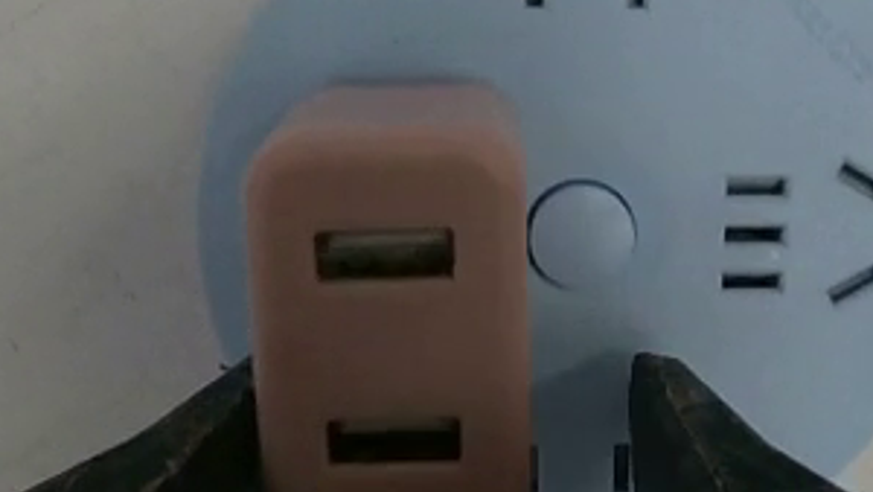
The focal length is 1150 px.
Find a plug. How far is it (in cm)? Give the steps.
Pixel: (388, 190)
Endpoints: (255, 317), (529, 306)
Size in pixels = sqrt((529 - 255)^2 + (317 - 306)^2) = 274 px
True size: about 2.5 cm
Distance from the camera = focal length * true size / size in pixels = 1150 * 2.5 / 274 = 10.5 cm
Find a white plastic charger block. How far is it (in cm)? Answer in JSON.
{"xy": [717, 80], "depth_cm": 14.5}
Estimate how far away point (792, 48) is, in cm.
14.4
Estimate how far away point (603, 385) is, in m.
0.155
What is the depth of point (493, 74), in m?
0.144
